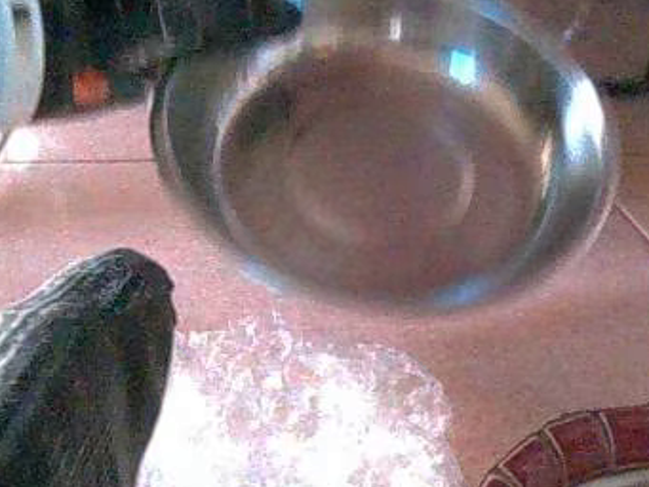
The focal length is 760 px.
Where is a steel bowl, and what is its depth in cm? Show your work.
Pixel: (408, 151)
Endpoints: (281, 35), (528, 281)
Span in the image = √((528 - 281)² + (281 - 35)²) = 349 px
Actual span ≈ 13.1 cm
Distance from the camera = focal length × actual span / span in the image = 760 × 13.1 / 349 = 28.5 cm
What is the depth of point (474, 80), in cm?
29.8
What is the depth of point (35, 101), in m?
0.22
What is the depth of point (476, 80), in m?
0.30
